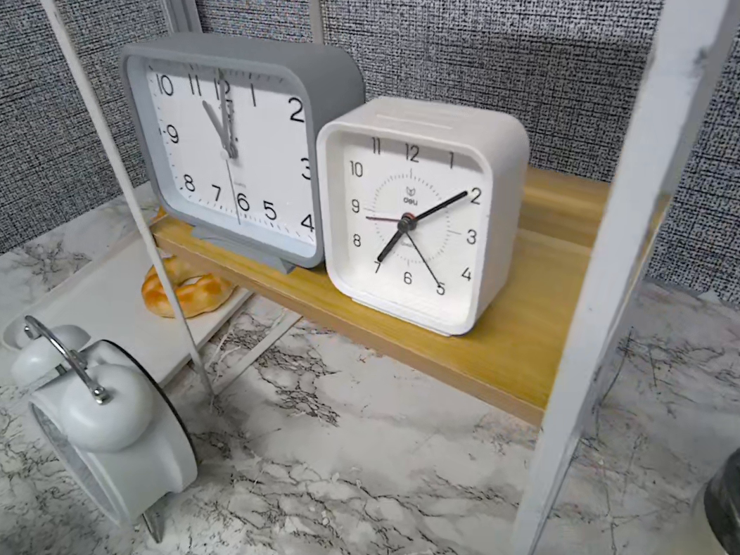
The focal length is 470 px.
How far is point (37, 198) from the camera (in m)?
0.727
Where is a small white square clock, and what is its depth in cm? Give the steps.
Pixel: (422, 167)
Endpoints: (322, 201), (516, 229)
Apparent size = √((516 − 322)² + (229 − 201)²) = 196 px
Actual size ≈ 9.1 cm
Distance from the camera = focal length × actual size / apparent size = 470 × 9.1 / 196 = 21.8 cm
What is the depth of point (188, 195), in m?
0.321
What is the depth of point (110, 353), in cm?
30.8
